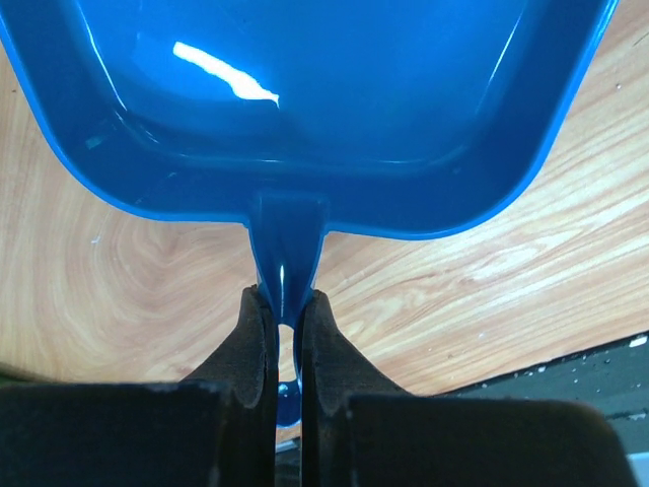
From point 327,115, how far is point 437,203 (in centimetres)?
3.9

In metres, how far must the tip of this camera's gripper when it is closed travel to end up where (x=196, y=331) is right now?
0.103

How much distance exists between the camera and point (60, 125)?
0.104 meters

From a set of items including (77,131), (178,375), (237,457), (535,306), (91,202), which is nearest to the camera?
(237,457)

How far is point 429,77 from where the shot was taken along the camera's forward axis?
0.375 ft

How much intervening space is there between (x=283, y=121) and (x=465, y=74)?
5.0 cm

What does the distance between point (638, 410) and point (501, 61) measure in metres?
0.210

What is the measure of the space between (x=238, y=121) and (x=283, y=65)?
0.84 inches

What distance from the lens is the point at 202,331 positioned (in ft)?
0.749

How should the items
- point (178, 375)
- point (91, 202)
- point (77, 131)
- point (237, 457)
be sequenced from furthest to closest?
1. point (178, 375)
2. point (91, 202)
3. point (77, 131)
4. point (237, 457)

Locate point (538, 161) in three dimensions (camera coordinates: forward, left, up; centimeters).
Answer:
(10.3, -4.9, 1.9)

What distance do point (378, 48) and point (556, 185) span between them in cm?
6.7

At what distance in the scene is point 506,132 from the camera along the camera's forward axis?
11.3cm

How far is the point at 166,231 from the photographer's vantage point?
0.553ft

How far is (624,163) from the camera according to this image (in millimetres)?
126

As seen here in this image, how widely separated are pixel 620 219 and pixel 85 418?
15.6 centimetres

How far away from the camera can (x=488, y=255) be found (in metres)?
0.160

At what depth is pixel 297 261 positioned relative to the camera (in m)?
0.124

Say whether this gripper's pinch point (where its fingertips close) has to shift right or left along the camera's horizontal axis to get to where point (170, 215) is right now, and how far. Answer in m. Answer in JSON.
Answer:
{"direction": "left", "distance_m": 0.030}

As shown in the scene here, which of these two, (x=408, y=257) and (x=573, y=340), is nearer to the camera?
(x=408, y=257)

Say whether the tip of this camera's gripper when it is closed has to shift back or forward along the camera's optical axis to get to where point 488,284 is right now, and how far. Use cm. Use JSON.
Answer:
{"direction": "forward", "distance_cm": 2.4}

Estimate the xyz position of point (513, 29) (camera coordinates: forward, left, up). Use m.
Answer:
(0.104, -0.044, 0.049)

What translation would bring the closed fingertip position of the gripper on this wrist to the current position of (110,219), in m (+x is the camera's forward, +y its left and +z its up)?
(0.018, 0.073, 0.028)

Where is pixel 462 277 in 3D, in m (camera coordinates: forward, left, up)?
(0.171, -0.052, -0.013)

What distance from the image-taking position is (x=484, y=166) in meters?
0.119

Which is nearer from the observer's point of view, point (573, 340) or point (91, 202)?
point (91, 202)

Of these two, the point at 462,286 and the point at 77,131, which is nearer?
the point at 77,131
